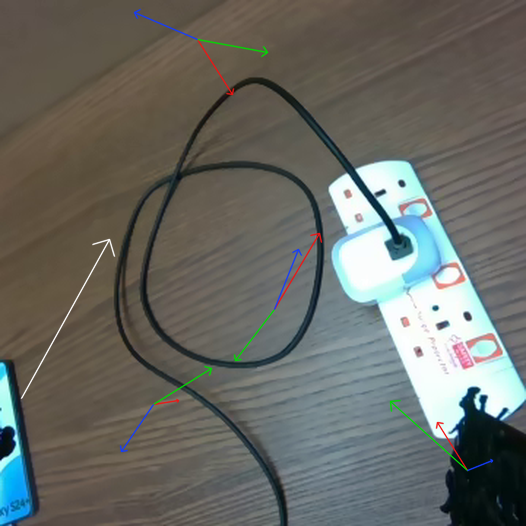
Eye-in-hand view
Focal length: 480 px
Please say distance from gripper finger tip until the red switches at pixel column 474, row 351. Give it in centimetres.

27.7 centimetres

